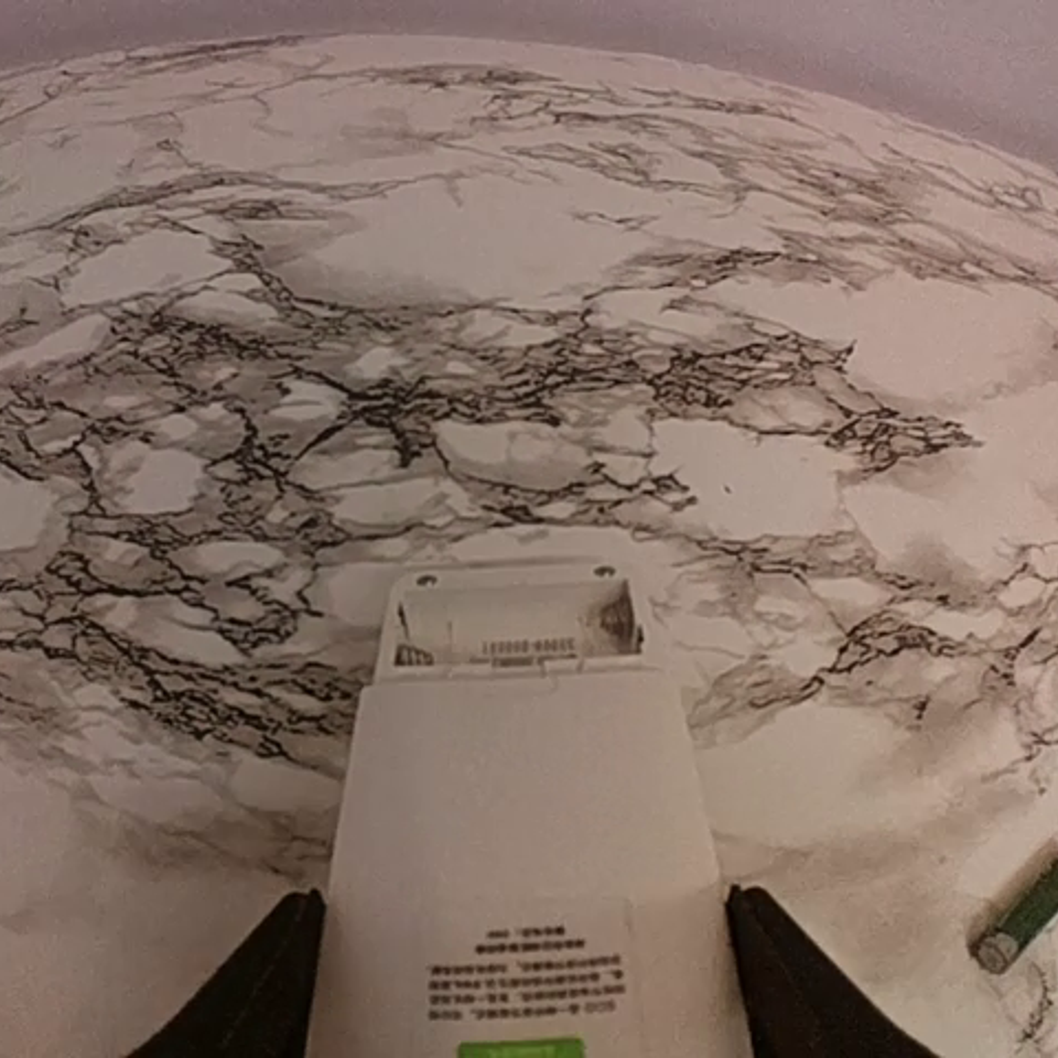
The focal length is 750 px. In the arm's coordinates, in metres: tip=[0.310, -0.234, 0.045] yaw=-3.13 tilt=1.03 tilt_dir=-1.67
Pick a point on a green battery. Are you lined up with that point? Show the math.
Green battery: pixel (1041, 902)
Where the gripper would land if lowered straight down: (526, 931)
Error right in the image ~ 0.126 m
Error up in the image ~ -0.004 m
Image right, in the arm's axes = (cos(yaw), sin(yaw)) = (cos(-3.13), sin(-3.13)) = (-1.000, -0.012)
Image up, in the arm's axes = (-sin(yaw), cos(yaw)) = (0.012, -1.000)
Move = error right * image right + error up * image up = 0.126 * (-1.000, -0.012) + (-0.004) * (0.012, -1.000) = (-0.126, 0.002) m
Goal = tip + move = (0.310, -0.234) + (-0.126, 0.002) = (0.184, -0.232) m
Length of the move = sqrt((-0.126)**2 + 0.002**2) = 0.126 m
Lined up (within 0.02 m)? 0.126 >= 0.02, so no
